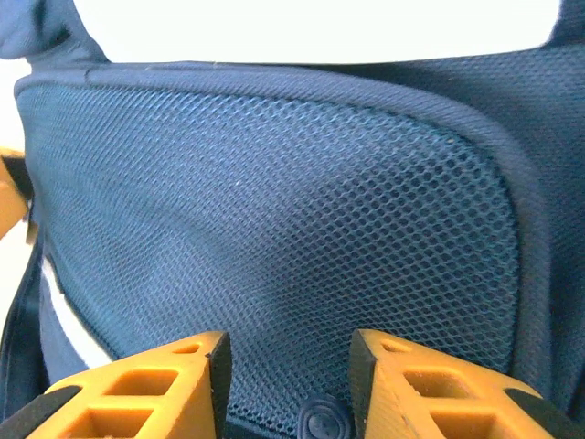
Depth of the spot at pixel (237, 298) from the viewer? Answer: approx. 10.7 centimetres
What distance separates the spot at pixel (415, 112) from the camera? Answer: approx. 8.0 centimetres
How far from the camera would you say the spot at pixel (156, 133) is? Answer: approx. 10.9 centimetres
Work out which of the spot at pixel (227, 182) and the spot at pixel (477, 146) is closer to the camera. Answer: the spot at pixel (477, 146)
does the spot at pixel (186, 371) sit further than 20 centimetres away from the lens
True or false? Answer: false
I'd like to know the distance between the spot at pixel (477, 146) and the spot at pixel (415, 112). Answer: approx. 1.5 centimetres
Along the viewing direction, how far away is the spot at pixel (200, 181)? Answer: approx. 10.5 centimetres
